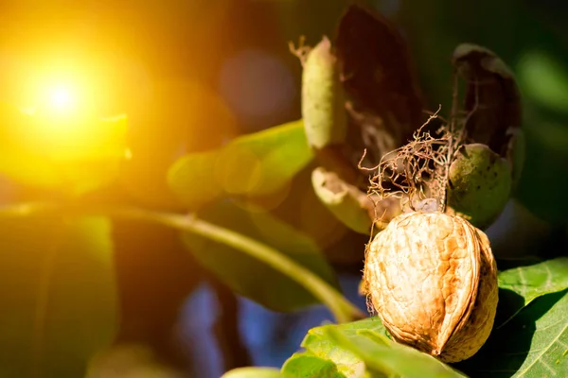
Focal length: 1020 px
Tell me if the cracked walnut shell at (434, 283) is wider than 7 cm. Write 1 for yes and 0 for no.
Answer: 0
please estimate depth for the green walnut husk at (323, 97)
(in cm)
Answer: 29.1 cm.
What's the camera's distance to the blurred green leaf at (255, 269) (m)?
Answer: Maybe 0.367 m.
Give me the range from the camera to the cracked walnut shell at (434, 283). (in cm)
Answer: Somewhere near 25.9 cm.
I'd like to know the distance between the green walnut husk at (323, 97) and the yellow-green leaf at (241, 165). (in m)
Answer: roughly 0.065 m
